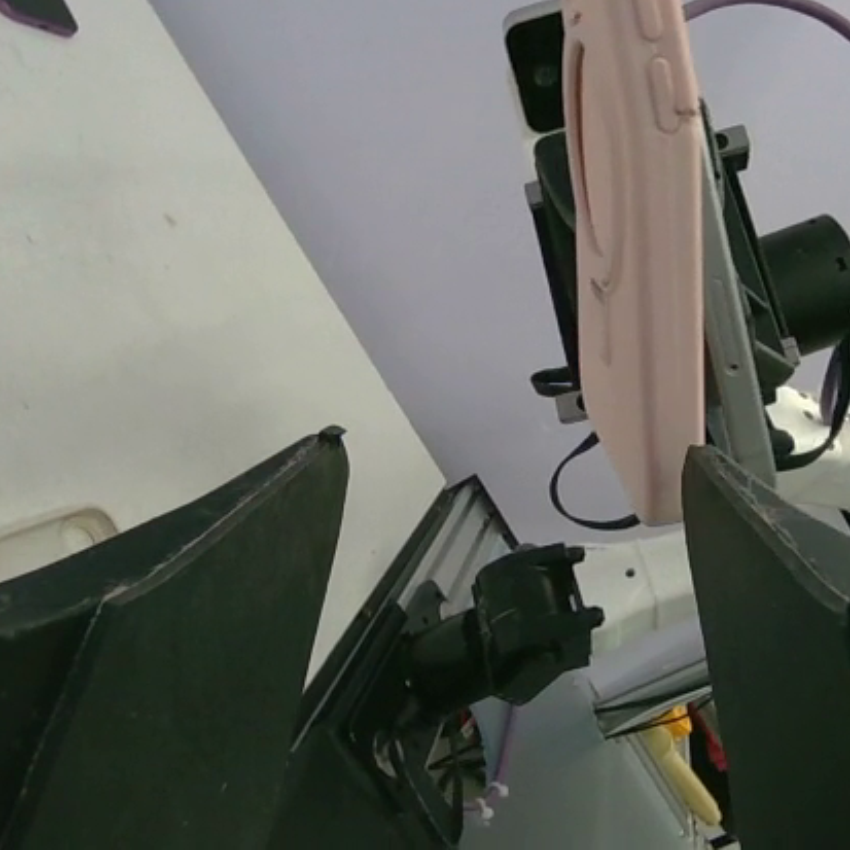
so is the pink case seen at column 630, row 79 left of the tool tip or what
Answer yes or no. No.
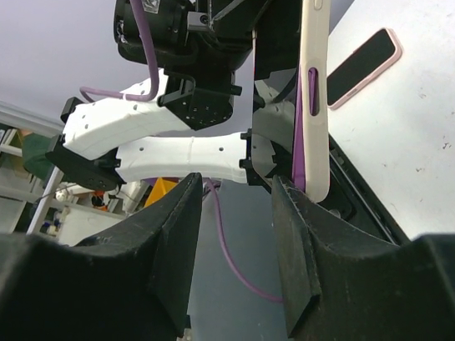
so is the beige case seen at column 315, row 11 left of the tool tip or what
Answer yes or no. No.
